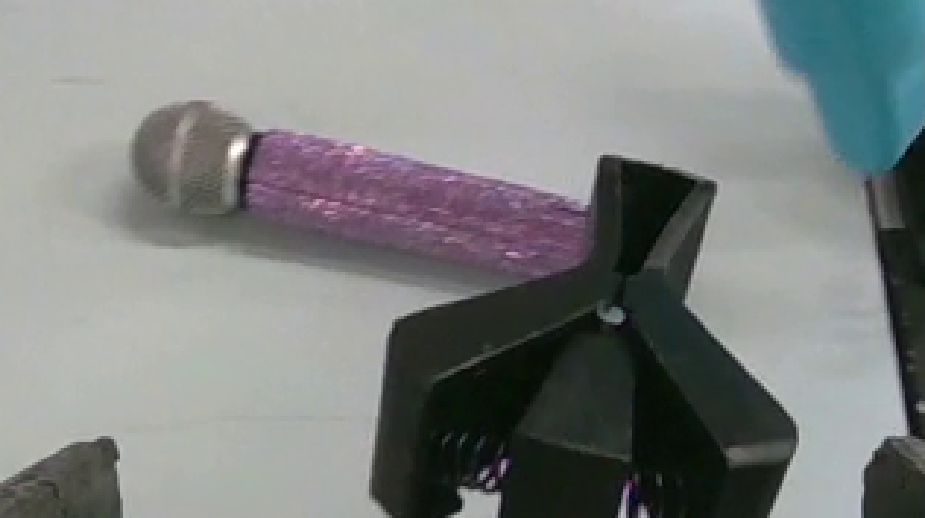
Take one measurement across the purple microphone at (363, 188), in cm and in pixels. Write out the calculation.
True size ≈ 4.3 cm
Endpoints: (350, 246), (372, 149)
Apparent size = √((372 − 350)² + (246 − 149)²) = 99 px
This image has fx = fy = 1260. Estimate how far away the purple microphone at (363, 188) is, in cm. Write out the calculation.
Depth = focal length × true size / apparent size = 1260 × 4.3 / 99 = 54.7 cm
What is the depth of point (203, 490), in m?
0.491
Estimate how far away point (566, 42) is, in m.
0.658
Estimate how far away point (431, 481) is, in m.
0.157
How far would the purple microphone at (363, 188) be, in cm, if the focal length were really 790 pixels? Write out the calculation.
Depth = focal length × true size / apparent size = 790 × 4.3 / 99 = 34.3 cm
